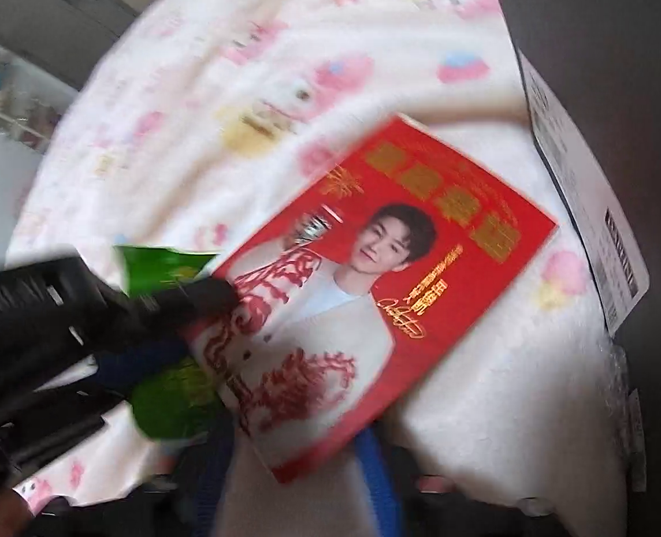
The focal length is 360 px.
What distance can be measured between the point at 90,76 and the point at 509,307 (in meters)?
2.82

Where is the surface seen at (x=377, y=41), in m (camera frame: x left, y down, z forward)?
(-0.034, -0.149, 0.197)

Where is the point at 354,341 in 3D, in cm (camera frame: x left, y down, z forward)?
(-0.8, 2.3, 11.3)

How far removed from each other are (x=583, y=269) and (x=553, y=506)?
7.6cm

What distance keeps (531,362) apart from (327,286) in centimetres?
7.2

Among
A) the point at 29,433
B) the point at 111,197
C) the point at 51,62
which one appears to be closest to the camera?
the point at 29,433

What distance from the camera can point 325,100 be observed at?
0.19 meters

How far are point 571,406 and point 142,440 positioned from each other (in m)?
0.20

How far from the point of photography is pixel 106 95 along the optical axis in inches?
23.54

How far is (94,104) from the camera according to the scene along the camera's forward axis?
634 millimetres

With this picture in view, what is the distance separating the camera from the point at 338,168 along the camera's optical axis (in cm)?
14.7

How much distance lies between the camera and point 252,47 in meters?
0.29

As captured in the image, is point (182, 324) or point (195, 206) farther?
point (195, 206)

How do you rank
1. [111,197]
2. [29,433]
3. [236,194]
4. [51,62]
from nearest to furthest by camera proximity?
[29,433] < [236,194] < [111,197] < [51,62]

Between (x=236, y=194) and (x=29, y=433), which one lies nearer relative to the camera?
(x=29, y=433)

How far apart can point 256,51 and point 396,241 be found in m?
0.26

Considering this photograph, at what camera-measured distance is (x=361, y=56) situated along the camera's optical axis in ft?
0.64

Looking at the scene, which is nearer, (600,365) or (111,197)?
(600,365)

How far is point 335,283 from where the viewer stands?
12.3 cm

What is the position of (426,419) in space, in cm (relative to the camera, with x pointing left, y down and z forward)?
(-3.1, 4.6, 10.2)

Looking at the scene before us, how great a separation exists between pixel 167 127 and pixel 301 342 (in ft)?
0.83

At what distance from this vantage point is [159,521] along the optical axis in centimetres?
5.9

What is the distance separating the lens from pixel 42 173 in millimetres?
703
